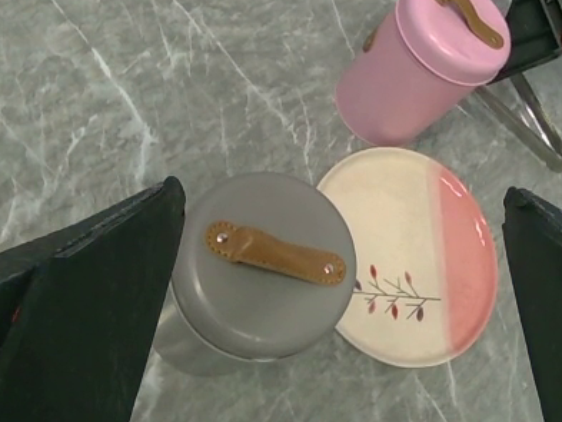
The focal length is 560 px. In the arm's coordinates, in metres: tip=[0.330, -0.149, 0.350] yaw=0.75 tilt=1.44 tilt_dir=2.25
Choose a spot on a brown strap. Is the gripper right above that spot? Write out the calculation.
Brown strap: at (240, 245)
Going straight down, the gripper lands at: (203, 325)
Gap right in the picture ≈ 0.010 m
Gap up in the picture ≈ 0.039 m
Picture right, in the arm's axes = (cos(yaw), sin(yaw)) = (cos(0.75), sin(0.75)) = (0.732, 0.682)
Picture up, in the arm's axes = (-sin(yaw), cos(yaw)) = (-0.682, 0.732)
Move = gap right × picture right + gap up × picture up = 0.010 × (0.732, 0.682) + 0.039 × (-0.682, 0.732) = (-0.019, 0.035) m
Target = tip + move = (0.330, -0.149) + (-0.019, 0.035) = (0.311, -0.114) m
Length of the move = √((-0.019)² + 0.035²) = 0.040 m
Lined up (within 0.02 m)? 0.040 ≥ 0.02, so no
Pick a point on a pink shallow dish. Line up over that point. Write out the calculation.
Pink shallow dish: at (425, 291)
Going straight down, the gripper lands at: (203, 325)
Gap right in the picture ≈ 0.224 m
Gap up in the picture ≈ 0.081 m
Picture right, in the arm's axes = (cos(yaw), sin(yaw)) = (cos(0.75), sin(0.75)) = (0.732, 0.682)
Picture up, in the arm's axes = (-sin(yaw), cos(yaw)) = (-0.682, 0.732)
Move = gap right × picture right + gap up × picture up = 0.224 × (0.732, 0.682) + 0.081 × (-0.682, 0.732) = (0.109, 0.212) m
Target = tip + move = (0.330, -0.149) + (0.109, 0.212) = (0.439, 0.063) m
Length of the move = √(0.109² + 0.212²) = 0.238 m
Lined up already (within 0.02 m)? 0.238 ≥ 0.02, so no
